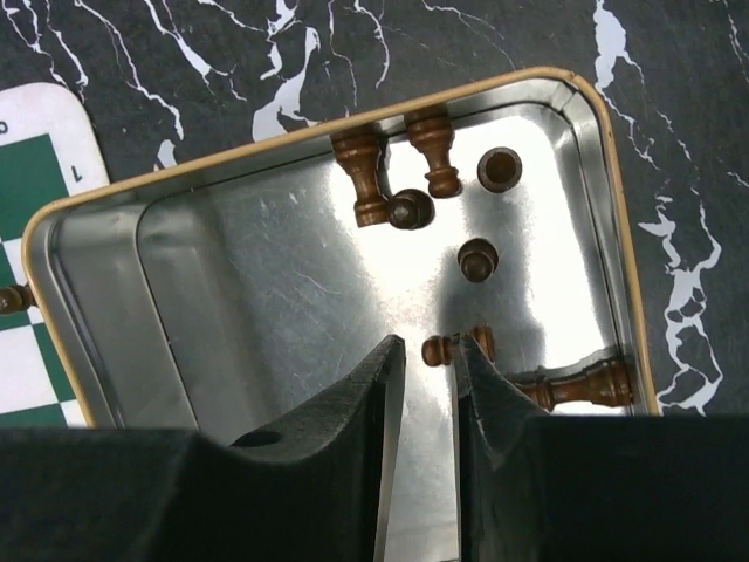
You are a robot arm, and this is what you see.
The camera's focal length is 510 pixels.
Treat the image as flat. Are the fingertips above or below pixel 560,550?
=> In the image, the fingertips are above pixel 560,550.
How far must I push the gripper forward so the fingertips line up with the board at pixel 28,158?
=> Around 9.3cm forward.
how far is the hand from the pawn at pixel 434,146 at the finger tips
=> 7.2cm in a straight line.
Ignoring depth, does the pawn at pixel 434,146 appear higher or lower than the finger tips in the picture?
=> In the picture, the pawn at pixel 434,146 appears higher than the finger tips.
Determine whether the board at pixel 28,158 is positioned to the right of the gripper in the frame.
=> no
